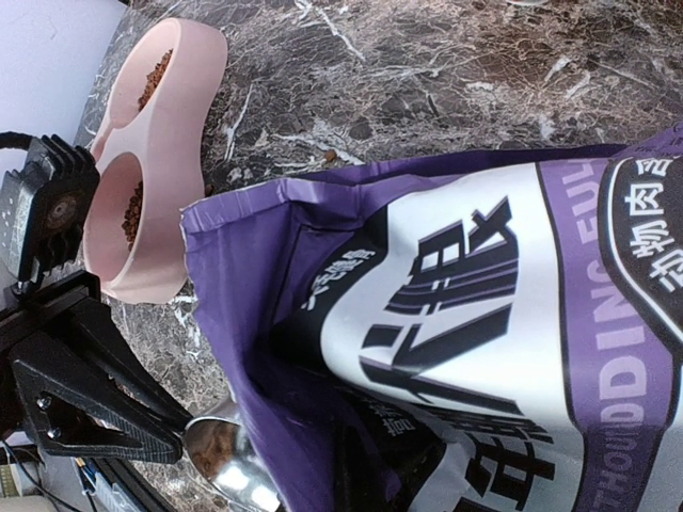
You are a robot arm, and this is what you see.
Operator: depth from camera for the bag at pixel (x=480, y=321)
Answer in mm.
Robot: 58 millimetres
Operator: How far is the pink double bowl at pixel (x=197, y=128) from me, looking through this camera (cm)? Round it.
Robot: 31 centimetres
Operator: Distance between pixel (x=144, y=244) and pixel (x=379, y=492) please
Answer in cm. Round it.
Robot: 26 centimetres
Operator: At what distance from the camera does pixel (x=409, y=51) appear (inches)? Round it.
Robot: 8 inches
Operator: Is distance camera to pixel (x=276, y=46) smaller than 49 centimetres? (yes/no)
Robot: yes
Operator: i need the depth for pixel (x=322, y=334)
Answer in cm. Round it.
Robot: 8 centimetres
